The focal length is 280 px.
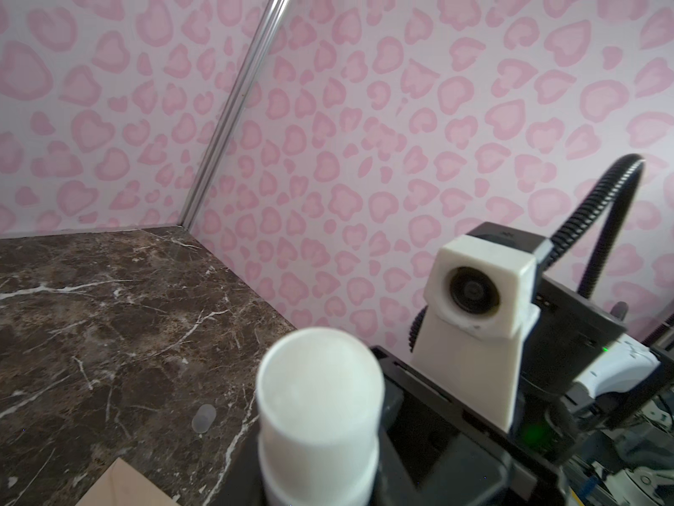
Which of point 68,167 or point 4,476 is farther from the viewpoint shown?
point 68,167

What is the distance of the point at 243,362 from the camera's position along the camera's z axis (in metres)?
0.52

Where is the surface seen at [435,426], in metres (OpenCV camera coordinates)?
(0.044, 0.074, 0.133)

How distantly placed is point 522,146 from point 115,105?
80.3 cm

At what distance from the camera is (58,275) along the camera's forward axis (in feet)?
1.41

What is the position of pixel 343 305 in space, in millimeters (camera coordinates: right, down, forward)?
(13, 130, 748)

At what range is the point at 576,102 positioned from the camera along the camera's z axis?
0.58 metres

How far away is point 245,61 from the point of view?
69.6cm

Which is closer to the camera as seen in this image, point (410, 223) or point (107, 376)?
point (107, 376)

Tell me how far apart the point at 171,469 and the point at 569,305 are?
42.3cm

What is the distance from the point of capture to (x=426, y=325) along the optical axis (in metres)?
0.15

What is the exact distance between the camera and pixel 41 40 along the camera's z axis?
369mm

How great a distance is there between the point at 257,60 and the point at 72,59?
0.40 metres

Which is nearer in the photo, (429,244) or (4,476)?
(4,476)

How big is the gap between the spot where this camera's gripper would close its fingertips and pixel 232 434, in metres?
0.40

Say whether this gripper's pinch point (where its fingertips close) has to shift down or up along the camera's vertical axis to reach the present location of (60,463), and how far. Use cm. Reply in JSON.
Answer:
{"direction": "down", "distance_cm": 15.3}

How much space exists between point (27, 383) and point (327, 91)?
0.72m

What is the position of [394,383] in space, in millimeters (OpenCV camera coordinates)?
(28, 61, 144)

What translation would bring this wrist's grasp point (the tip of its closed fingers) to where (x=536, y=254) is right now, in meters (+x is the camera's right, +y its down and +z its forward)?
(0.083, -0.050, 0.020)

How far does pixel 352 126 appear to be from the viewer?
688 mm

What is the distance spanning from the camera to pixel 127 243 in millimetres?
585

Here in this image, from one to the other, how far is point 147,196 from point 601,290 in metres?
1.01

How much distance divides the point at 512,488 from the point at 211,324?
53.5 cm

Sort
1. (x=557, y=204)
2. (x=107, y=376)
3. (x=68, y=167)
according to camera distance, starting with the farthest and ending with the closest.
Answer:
(x=557, y=204), (x=68, y=167), (x=107, y=376)

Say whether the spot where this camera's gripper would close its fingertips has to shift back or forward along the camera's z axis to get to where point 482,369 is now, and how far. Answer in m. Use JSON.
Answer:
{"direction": "forward", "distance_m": 0.039}

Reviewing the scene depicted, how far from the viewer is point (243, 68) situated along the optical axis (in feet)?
2.30

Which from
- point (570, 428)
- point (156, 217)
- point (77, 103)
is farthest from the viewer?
point (156, 217)
